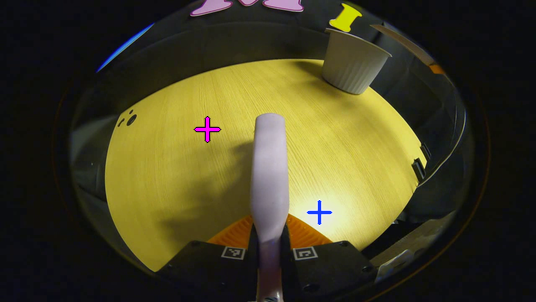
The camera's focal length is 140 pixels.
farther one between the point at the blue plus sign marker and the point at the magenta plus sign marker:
The point at the magenta plus sign marker.
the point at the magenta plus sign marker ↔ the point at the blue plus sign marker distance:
245 mm.
